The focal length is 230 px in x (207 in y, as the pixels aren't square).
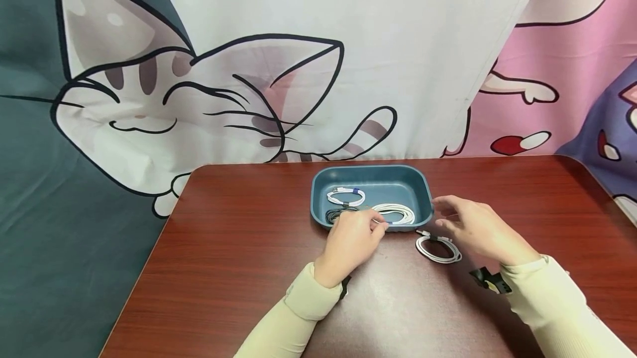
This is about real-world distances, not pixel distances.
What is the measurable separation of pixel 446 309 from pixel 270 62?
1.845 feet

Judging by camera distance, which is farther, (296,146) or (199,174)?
(199,174)

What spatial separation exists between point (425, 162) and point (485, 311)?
373 mm

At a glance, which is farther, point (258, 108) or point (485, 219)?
point (258, 108)

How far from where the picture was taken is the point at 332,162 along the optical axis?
25.26 inches

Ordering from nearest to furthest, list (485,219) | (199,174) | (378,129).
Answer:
(485,219)
(378,129)
(199,174)

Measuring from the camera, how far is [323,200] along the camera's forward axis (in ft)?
1.80

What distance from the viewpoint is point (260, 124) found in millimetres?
521

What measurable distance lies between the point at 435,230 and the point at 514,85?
0.34 m

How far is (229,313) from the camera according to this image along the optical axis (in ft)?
1.39

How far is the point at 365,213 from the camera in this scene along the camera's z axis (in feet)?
1.15

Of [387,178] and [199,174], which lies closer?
[387,178]

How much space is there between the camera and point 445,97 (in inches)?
17.63

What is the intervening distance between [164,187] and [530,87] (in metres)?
0.81

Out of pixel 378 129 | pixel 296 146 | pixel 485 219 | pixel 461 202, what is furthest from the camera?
pixel 296 146

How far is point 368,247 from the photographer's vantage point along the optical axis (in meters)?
0.34

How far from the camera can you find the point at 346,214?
1.159 ft

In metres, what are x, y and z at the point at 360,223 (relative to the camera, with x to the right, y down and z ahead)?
(0.060, 0.071, 0.338)

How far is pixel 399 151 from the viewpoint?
0.60 meters

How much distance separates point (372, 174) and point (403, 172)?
72 millimetres

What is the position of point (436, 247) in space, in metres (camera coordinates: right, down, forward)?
(0.234, 0.150, 0.466)

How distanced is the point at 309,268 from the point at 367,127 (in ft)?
1.17

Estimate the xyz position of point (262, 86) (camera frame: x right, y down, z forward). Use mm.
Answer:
(-109, -196, 439)
